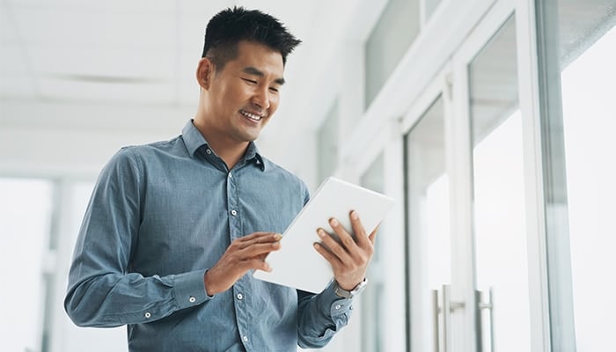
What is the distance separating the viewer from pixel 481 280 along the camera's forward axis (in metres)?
2.37

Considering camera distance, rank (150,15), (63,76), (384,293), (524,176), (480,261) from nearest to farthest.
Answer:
(524,176) → (480,261) → (384,293) → (150,15) → (63,76)

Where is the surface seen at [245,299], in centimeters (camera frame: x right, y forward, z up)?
(-12, 156, -23)

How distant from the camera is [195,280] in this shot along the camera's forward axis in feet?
4.69

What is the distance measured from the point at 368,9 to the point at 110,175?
237 cm

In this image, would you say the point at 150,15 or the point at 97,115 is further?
the point at 97,115

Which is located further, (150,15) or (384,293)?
(150,15)

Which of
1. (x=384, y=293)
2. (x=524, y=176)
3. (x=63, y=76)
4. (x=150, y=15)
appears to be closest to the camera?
(x=524, y=176)

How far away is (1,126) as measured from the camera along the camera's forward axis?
5.77m

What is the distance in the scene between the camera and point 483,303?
232cm

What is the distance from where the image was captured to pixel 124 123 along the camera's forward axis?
5844 mm

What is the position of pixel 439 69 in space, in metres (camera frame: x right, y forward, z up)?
(0.44, 2.83, 0.36)

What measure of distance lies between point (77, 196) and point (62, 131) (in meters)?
0.51

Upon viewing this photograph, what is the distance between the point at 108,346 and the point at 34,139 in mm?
1510

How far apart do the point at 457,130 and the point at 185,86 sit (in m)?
3.17

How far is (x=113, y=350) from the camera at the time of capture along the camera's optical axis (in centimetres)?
566

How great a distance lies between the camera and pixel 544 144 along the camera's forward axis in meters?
1.95

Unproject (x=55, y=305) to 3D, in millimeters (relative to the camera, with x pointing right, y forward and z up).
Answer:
(-1759, 5859, -905)

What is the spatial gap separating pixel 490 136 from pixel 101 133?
399 centimetres

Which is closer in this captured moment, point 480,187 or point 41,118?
point 480,187

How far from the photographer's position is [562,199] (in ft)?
6.06

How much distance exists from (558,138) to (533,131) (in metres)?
0.09

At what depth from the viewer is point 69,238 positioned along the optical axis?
5.93 metres
